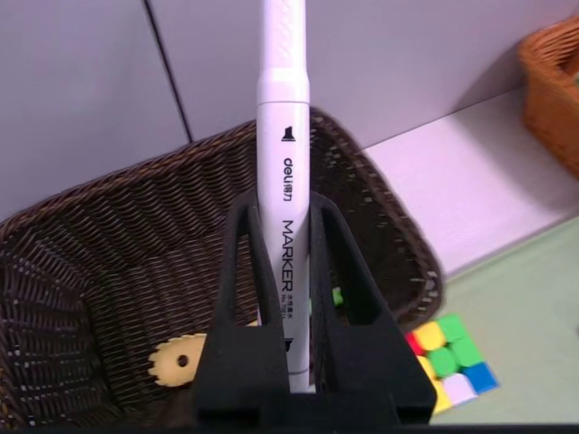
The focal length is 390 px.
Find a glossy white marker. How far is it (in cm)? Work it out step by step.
Location: (284, 88)
Edges: (257, 196), (309, 196)
Apparent size = 309 - 257 = 52 px
Real size ≈ 1.5 cm
Depth = focal length · real size / apparent size = 390 · 1.5 / 52 = 11.2 cm
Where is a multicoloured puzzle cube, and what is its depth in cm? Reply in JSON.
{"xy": [456, 368], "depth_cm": 26.6}
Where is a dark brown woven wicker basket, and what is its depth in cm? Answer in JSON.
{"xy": [97, 266], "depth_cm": 36.4}
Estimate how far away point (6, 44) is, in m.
0.207
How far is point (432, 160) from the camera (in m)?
0.418
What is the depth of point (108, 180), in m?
0.309
